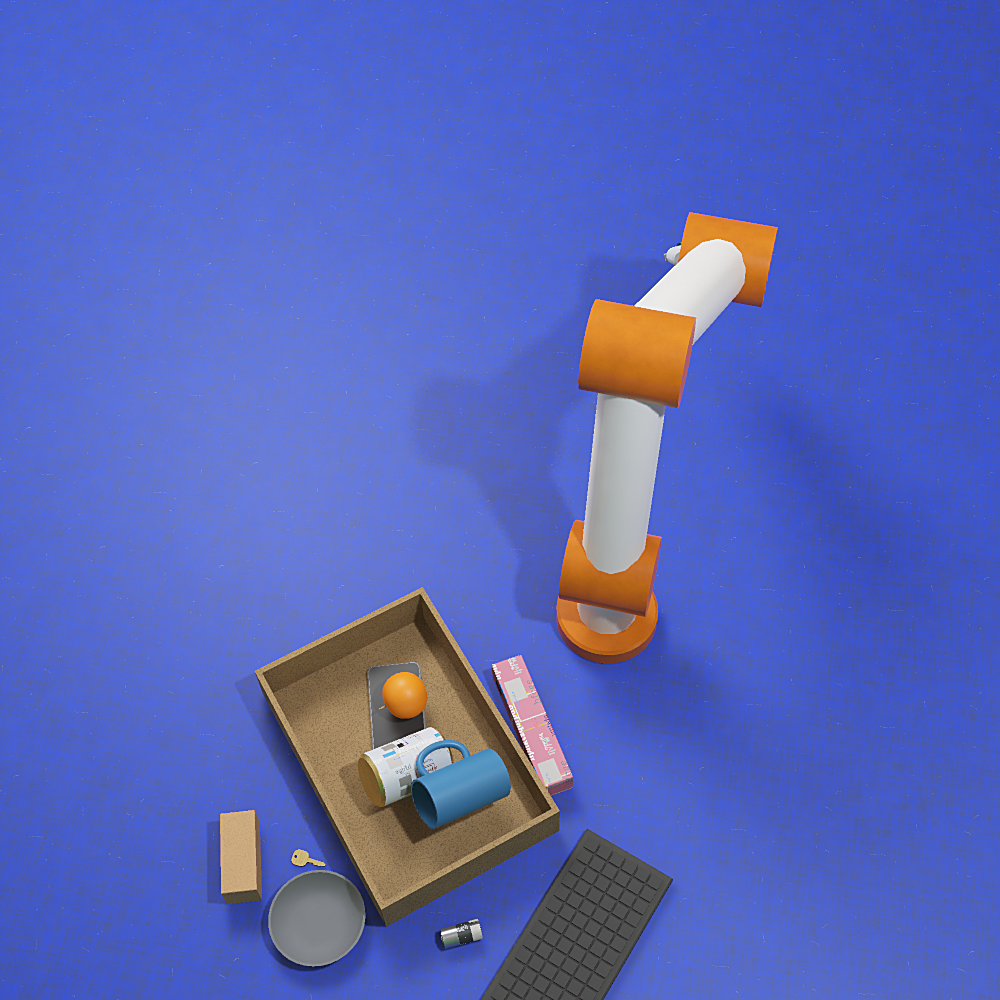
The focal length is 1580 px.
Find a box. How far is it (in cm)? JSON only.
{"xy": [532, 724], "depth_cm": 214.1}
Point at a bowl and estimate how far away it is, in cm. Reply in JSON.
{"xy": [316, 918], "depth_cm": 204.5}
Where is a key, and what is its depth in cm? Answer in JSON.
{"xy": [304, 859], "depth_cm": 208.7}
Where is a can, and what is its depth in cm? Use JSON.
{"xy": [398, 766], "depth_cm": 205.5}
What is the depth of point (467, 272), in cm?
260.9
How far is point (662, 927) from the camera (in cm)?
203.3
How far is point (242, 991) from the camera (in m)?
2.002
